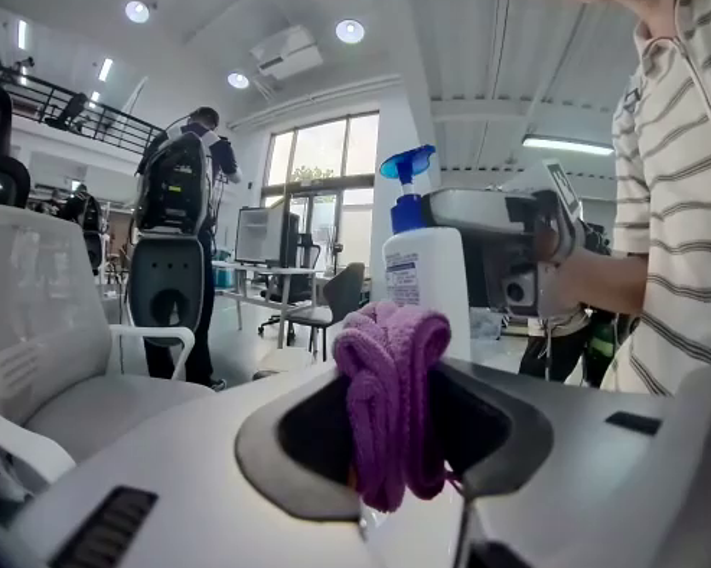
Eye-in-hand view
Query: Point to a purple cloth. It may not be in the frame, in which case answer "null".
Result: x=388, y=382
